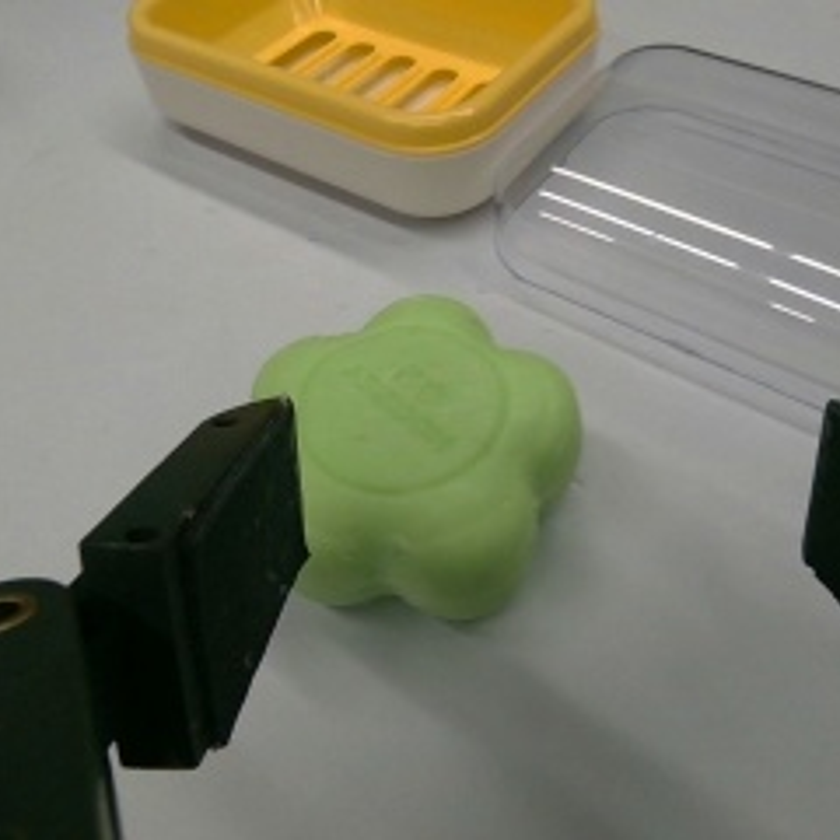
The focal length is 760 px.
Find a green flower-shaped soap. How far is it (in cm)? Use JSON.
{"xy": [425, 453], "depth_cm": 13.1}
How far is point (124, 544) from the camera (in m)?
0.064
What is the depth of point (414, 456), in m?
0.131
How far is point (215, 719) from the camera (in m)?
0.070
